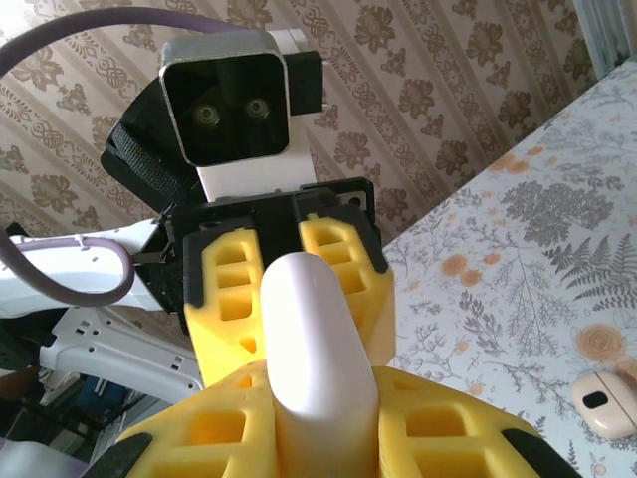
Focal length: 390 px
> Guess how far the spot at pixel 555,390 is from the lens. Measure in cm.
37.4 centimetres
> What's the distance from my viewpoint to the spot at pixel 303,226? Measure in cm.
14.7 centimetres
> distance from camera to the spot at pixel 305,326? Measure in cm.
8.1 centimetres
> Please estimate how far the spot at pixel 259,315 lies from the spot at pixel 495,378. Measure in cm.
39.1 centimetres
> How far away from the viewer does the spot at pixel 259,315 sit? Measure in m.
0.116 metres
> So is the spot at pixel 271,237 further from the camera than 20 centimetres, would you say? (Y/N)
N
